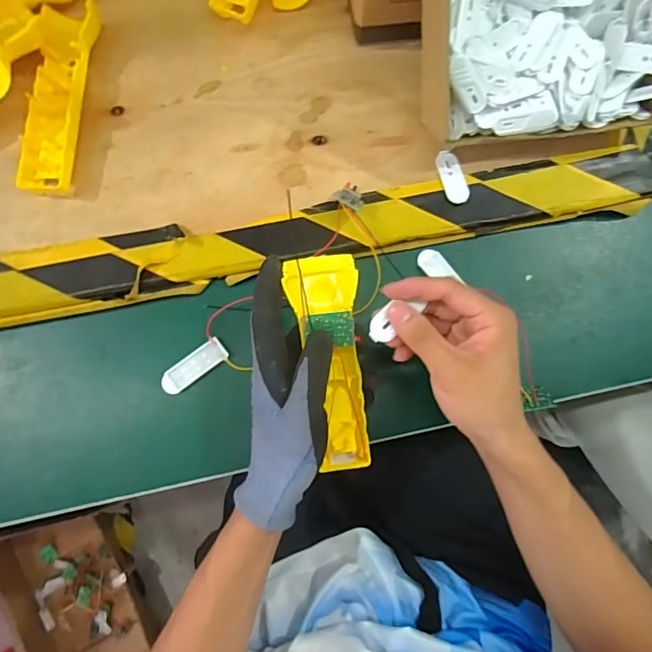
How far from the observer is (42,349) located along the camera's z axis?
1.318ft

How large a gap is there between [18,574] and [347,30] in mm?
1222

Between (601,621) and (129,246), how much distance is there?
1.560 ft

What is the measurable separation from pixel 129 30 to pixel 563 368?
0.49 metres

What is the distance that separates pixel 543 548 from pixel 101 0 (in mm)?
592

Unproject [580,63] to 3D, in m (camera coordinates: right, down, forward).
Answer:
(0.205, -0.210, 0.367)

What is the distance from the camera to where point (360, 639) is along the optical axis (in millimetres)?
372

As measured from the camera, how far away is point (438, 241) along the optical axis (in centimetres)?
40.7

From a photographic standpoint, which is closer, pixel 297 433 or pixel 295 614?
pixel 297 433

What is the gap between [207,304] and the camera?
1.327 ft

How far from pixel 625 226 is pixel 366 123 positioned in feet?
0.84

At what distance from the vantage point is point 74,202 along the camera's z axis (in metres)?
0.40

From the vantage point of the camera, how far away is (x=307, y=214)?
1.321 feet

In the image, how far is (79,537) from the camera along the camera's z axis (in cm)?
105.5

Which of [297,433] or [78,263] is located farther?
[78,263]

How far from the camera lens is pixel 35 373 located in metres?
0.40

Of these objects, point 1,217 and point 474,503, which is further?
point 474,503

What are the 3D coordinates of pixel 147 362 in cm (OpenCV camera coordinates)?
(-14.9, 3.1, 39.6)

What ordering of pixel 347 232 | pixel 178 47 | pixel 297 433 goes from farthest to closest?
pixel 178 47 → pixel 347 232 → pixel 297 433

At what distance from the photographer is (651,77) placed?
0.38m

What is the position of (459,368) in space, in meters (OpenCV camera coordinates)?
(0.087, 0.028, 0.296)

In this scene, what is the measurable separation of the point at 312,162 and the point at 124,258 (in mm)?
179

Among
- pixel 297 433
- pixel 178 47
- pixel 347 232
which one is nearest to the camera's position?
pixel 297 433
